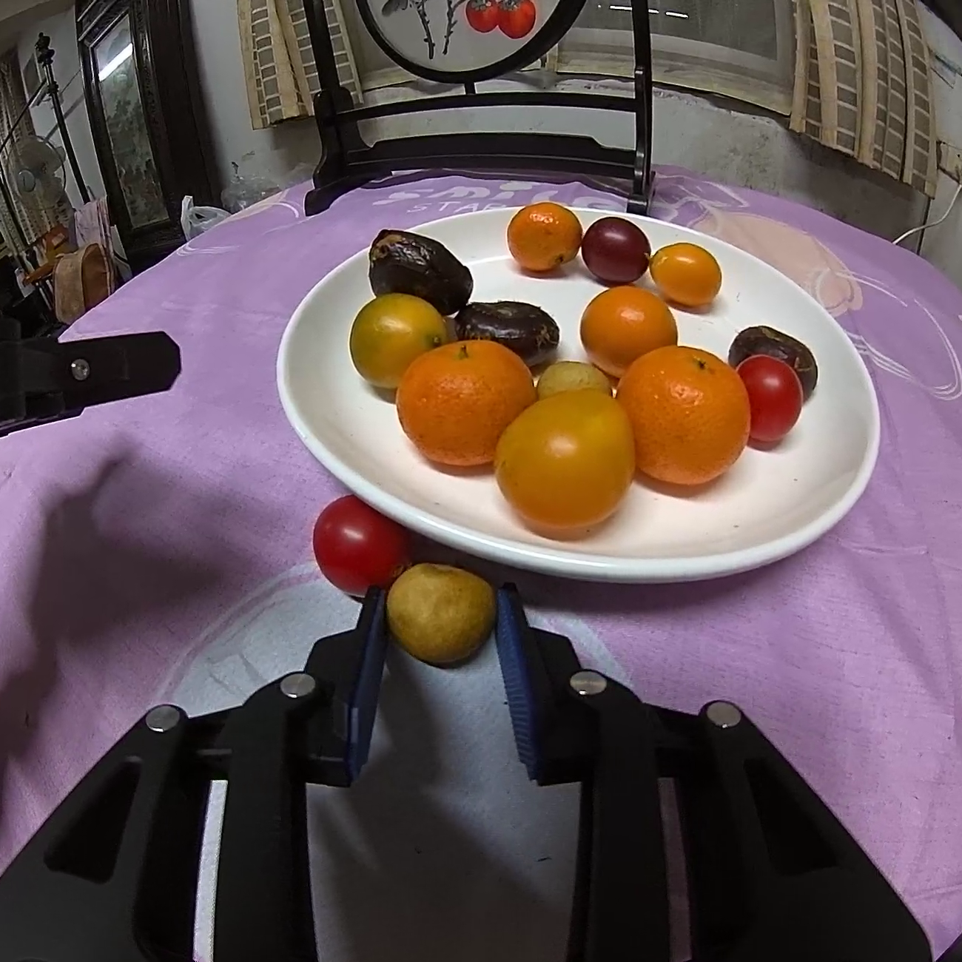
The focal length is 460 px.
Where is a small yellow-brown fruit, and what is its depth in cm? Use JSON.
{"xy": [441, 618], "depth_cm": 10.7}
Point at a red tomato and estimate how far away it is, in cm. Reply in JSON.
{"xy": [357, 544], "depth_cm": 12.1}
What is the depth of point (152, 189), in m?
1.076
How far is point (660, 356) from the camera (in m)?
0.123
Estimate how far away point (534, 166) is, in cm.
36.3
